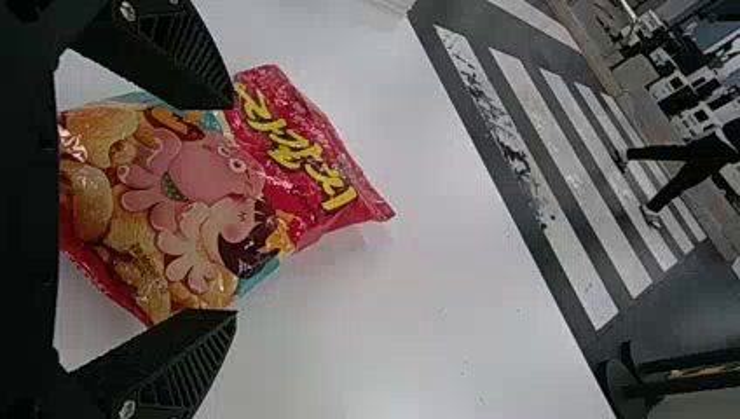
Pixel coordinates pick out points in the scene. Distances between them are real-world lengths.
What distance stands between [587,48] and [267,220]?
666.8cm

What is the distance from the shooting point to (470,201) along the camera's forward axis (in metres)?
0.497

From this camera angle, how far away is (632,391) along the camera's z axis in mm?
1829

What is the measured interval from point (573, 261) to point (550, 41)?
357.5 centimetres

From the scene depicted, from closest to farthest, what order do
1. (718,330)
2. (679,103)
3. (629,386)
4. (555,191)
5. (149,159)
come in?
(149,159) → (629,386) → (555,191) → (718,330) → (679,103)

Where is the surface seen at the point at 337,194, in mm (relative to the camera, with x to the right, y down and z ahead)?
(-28, -10, 279)

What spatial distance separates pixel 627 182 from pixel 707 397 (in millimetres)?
2427

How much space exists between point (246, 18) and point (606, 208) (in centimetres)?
334.7

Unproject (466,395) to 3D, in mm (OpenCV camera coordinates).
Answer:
(83, 171, 343)

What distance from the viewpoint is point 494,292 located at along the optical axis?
0.439 metres

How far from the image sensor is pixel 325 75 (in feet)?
1.443

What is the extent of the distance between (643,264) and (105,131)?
3.589m

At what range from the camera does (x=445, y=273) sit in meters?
0.404

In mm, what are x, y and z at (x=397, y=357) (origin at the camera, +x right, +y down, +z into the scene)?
(18, 126, 319)

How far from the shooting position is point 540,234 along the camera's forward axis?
218.8 cm

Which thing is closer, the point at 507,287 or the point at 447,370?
the point at 447,370

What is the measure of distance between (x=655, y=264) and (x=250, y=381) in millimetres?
3792

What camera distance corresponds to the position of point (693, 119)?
6898 millimetres

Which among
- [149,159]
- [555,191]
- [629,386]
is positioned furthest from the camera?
[555,191]

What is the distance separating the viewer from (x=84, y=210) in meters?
0.184

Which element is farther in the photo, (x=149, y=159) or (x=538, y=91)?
(x=538, y=91)

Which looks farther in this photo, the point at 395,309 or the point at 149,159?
the point at 395,309

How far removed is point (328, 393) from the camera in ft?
0.886
